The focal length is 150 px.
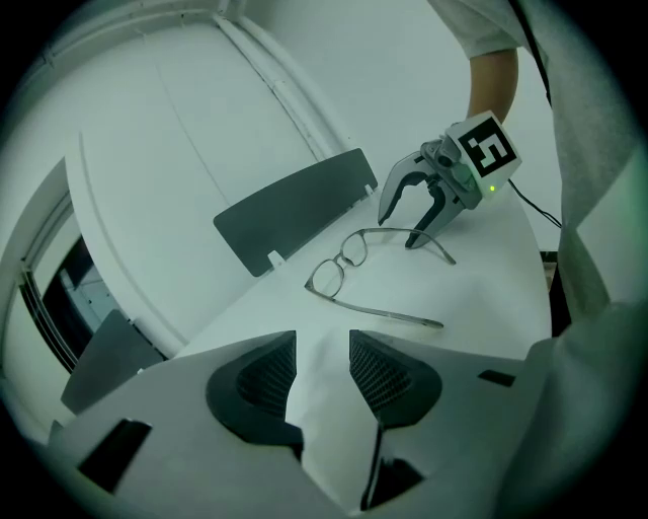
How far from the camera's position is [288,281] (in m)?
0.39

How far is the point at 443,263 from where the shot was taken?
0.17m

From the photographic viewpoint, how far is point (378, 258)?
25.7cm

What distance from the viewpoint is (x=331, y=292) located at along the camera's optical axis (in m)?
0.25

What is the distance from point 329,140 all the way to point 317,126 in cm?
11.0

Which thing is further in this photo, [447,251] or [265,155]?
[265,155]

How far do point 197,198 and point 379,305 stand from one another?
0.69m

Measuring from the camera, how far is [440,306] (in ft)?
0.41

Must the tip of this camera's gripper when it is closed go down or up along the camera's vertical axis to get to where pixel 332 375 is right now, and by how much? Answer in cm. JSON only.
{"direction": "down", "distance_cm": 6.3}

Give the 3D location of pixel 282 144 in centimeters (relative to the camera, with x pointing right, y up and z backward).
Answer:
(-20.3, 56.5, -65.0)

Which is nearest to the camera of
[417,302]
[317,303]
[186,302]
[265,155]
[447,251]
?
[417,302]

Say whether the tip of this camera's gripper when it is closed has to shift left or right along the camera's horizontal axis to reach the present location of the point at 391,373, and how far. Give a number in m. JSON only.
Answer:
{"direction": "right", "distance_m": 0.021}

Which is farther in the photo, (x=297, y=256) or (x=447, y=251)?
(x=297, y=256)

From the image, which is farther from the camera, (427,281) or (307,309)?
(307,309)

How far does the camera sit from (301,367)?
15.5 cm

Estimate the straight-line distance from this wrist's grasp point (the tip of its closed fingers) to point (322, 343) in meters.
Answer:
0.08

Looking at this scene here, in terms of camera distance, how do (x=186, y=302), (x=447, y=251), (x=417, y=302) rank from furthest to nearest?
(x=186, y=302), (x=447, y=251), (x=417, y=302)

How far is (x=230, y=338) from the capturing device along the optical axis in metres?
0.30

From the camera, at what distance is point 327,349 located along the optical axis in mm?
160

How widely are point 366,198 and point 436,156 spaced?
26.75 inches

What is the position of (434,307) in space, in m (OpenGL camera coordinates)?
(0.111, -0.050, -0.130)

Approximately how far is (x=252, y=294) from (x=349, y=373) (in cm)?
42.2

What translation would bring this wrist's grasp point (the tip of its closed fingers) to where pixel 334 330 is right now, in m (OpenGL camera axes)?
(0.006, -0.038, -0.069)

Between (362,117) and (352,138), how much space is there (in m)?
0.15

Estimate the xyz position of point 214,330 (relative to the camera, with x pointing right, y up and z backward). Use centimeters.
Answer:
(-33.6, -22.6, -38.5)

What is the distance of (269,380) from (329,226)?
0.62 metres

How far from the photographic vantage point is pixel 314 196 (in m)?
0.61
